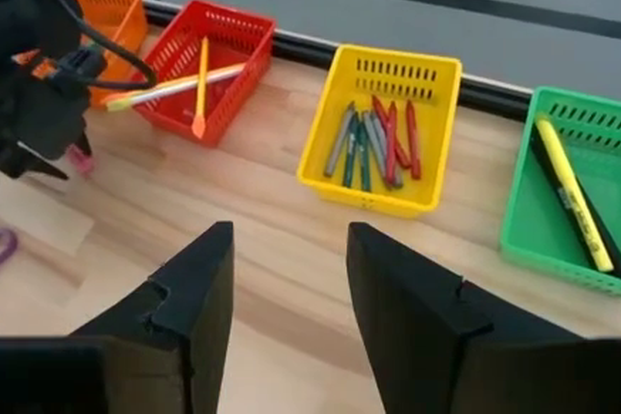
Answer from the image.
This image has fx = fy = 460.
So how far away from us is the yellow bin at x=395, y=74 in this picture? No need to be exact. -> Around 18 inches.
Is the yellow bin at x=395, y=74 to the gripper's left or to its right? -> Right, that's it.
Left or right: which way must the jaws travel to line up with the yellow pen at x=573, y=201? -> Confirmed: right.
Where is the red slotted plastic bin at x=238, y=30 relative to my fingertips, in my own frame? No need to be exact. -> 1 inch left, 0 inches up and 17 inches forward in the hand's frame.
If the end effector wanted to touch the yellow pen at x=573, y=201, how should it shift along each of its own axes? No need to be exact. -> In the end effector's own frame, reaching the yellow pen at x=573, y=201 takes a move of 10 inches right, 4 inches down and 9 inches forward.
